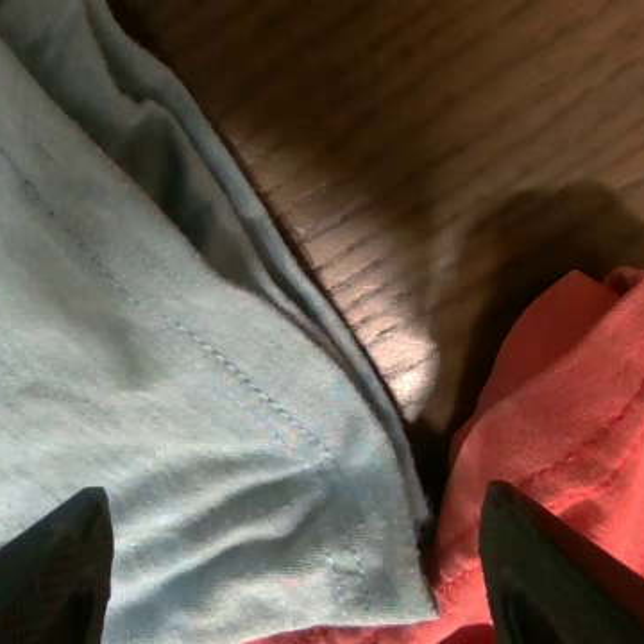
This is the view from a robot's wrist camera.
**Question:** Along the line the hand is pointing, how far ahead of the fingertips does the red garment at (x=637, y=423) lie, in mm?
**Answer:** about 11 mm

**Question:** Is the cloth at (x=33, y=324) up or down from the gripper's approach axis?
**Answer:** up

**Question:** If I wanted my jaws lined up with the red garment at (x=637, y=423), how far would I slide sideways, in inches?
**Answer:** right 2 in

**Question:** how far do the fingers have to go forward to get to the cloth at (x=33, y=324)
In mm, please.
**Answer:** about 31 mm

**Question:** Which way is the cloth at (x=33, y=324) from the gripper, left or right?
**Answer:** left

